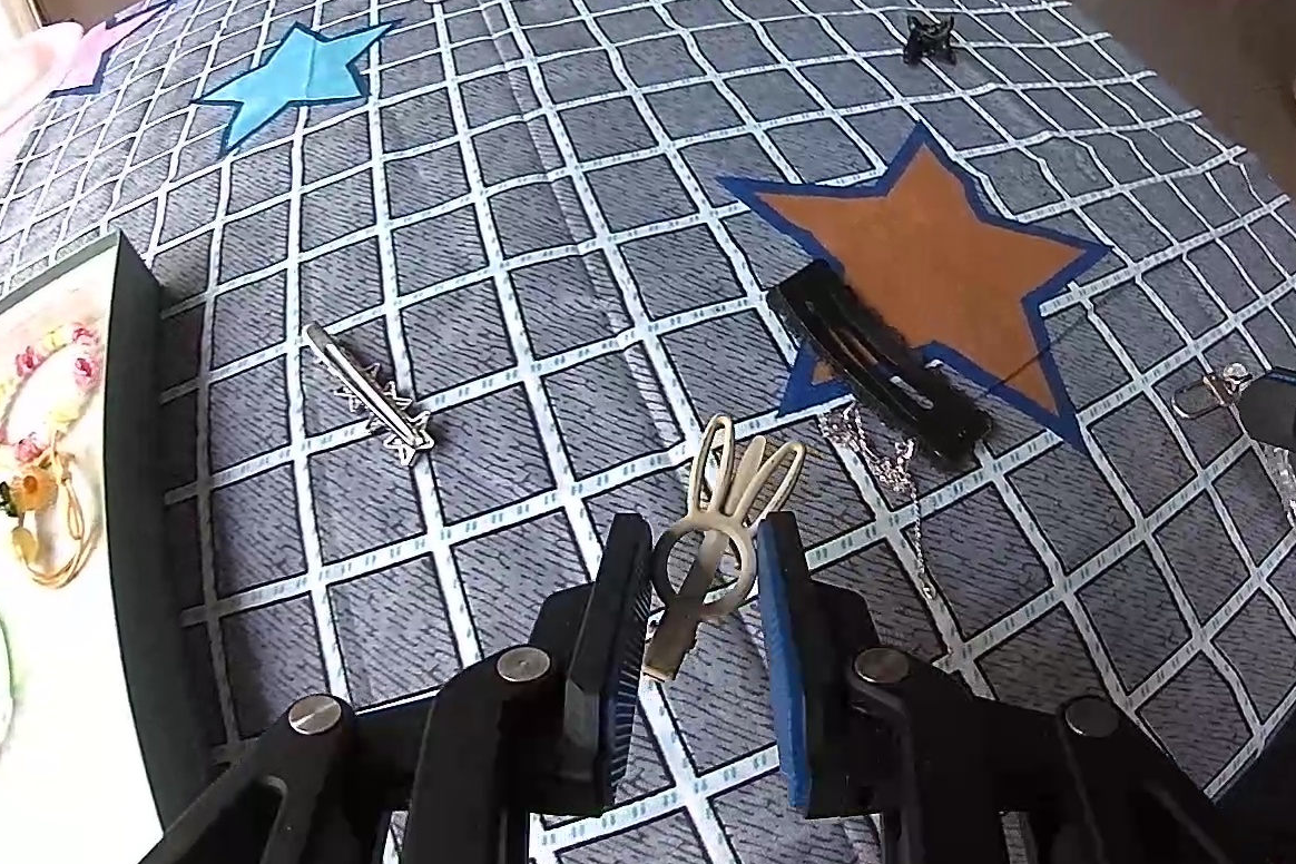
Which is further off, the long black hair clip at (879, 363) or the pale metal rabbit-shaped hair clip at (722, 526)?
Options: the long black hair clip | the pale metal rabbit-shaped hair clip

the long black hair clip

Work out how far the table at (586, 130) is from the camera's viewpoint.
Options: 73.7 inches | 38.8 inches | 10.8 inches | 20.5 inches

10.8 inches

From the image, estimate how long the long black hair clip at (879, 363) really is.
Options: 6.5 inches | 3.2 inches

3.2 inches

